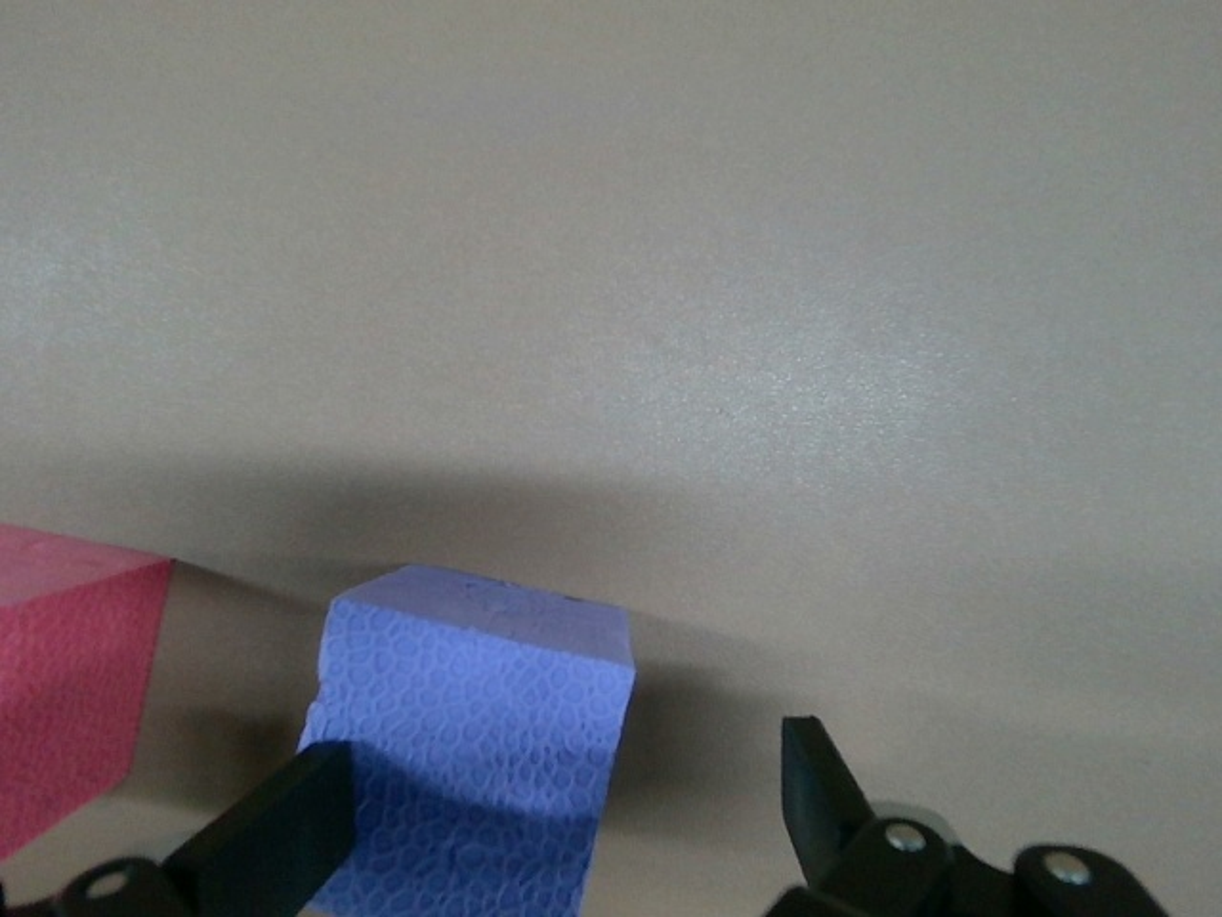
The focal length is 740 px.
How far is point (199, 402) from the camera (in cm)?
19.2
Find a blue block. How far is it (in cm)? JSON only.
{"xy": [478, 692], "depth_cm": 14.1}
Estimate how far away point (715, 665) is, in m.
0.20
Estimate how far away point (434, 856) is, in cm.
13.9
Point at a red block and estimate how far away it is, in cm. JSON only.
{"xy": [83, 602], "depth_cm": 16.2}
